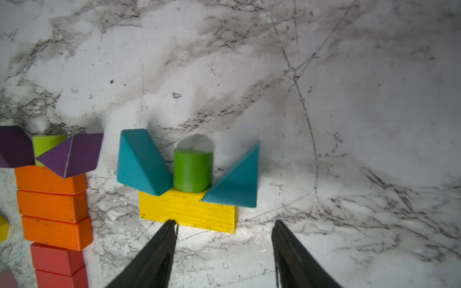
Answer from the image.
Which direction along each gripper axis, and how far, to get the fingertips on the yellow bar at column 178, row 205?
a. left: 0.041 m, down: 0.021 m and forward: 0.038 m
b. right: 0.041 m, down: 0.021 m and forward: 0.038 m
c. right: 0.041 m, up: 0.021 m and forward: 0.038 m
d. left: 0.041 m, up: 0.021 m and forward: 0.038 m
a
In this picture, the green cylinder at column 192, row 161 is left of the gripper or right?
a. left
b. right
a
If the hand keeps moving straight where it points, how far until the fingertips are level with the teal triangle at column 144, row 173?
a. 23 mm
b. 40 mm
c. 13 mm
b
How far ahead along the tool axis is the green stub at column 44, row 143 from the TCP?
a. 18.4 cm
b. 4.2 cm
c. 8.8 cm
c
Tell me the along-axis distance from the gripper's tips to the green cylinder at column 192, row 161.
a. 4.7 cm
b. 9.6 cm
a
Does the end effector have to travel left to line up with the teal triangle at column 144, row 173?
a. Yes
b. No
a
